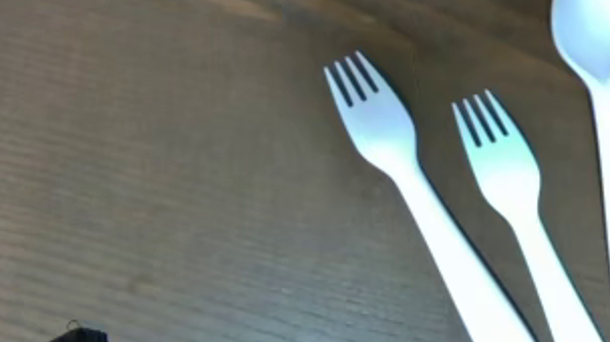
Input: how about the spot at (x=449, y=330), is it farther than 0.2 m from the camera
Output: yep
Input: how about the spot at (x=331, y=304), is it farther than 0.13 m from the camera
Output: yep
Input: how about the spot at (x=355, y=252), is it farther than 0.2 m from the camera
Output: yep
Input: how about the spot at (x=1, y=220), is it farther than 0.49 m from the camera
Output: nope
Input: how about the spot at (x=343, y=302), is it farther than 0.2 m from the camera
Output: yep
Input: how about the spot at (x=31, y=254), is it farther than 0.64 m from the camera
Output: nope
